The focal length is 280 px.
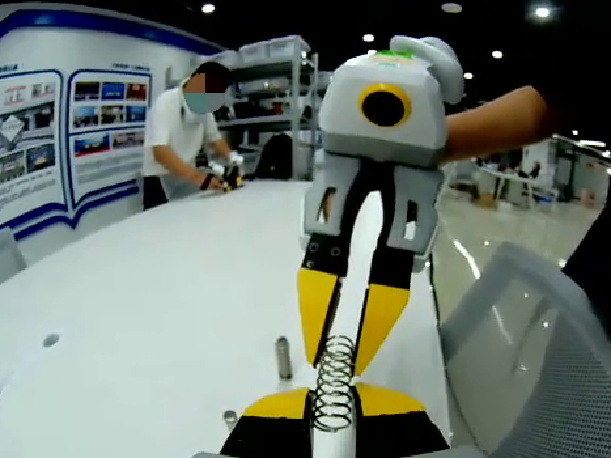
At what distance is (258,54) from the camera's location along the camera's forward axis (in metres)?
2.138

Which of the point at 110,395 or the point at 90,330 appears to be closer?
the point at 110,395

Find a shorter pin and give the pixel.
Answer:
(230, 418)

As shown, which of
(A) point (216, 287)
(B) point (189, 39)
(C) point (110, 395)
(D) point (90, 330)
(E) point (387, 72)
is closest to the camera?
(E) point (387, 72)

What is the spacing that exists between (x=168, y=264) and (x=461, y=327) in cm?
60.3

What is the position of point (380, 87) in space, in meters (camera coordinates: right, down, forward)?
(0.036, -0.072, 0.122)

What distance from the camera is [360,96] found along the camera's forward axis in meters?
0.131

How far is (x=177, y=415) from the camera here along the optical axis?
22.2 cm

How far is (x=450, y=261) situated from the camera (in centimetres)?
223.0

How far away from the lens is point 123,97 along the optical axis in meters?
1.883

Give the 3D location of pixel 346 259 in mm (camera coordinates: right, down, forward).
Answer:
(22, 17, 152)

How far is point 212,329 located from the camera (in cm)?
37.1

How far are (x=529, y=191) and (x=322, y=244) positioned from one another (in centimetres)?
576.0

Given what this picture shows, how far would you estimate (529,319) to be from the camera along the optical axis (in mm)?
217

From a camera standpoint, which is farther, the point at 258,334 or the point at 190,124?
the point at 190,124

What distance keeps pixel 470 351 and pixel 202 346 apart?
1.176ft

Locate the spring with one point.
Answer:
(335,384)

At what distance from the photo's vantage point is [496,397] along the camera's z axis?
0.201 metres

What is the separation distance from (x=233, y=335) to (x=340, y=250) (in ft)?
0.926
